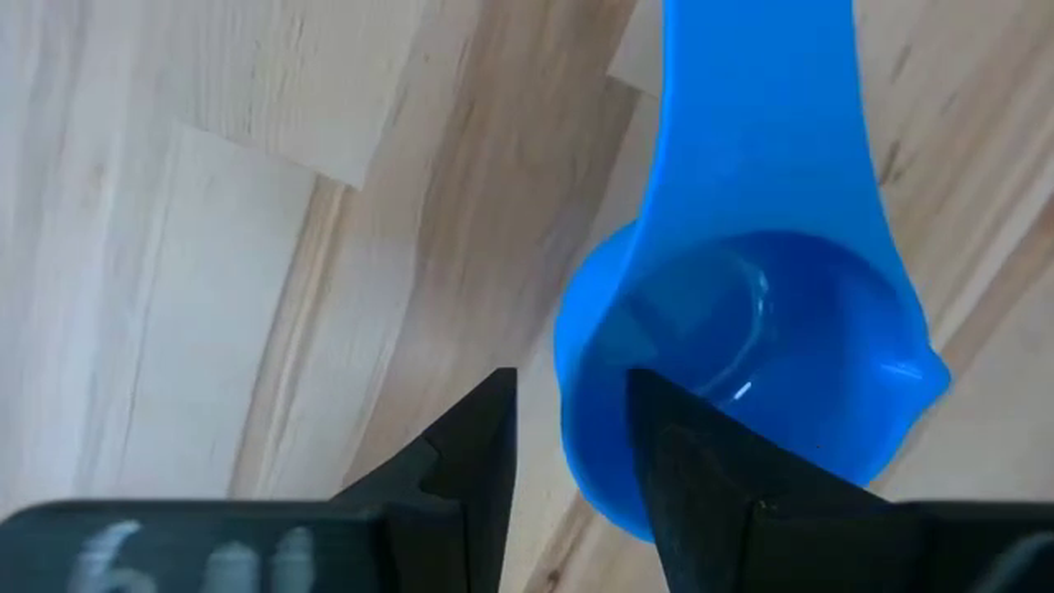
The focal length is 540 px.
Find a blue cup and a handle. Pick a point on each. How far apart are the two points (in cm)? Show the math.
Blue cup: at (741, 331), depth ≈ 14.0 cm
Handle: at (758, 99), depth ≈ 8.9 cm
Gap across the image ≈ 4.5 cm
Depth gap = 14.0 - 8.9 = 5.1 cm
Straight-line distance = √(gap across the image² + depth gap²) = √(4.5² + 5.1²) = 6.8 cm
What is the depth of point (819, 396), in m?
0.127
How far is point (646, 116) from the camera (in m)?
0.132
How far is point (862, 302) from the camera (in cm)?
11.2
